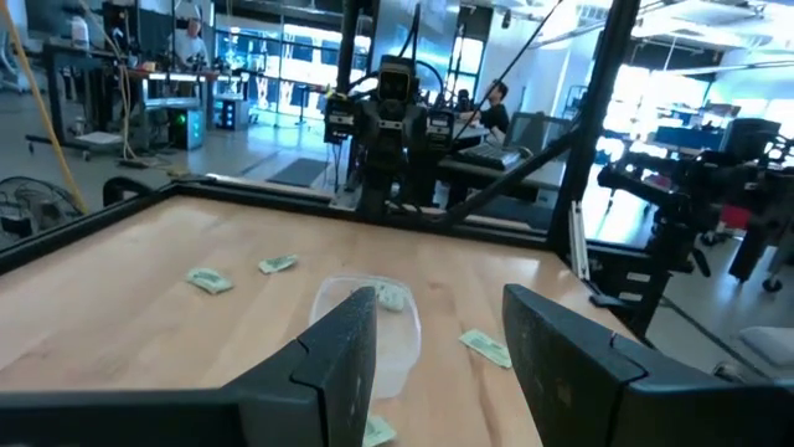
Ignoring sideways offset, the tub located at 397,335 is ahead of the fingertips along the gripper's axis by 264 millimeters.
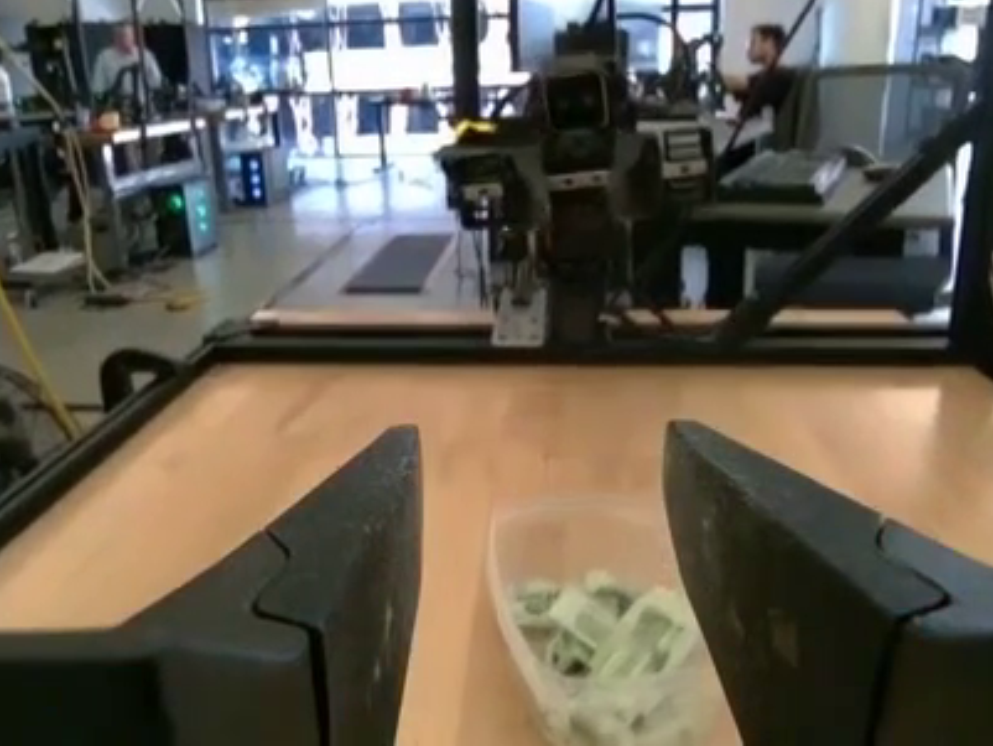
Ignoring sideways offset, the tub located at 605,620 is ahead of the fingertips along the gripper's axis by 212 millimeters.
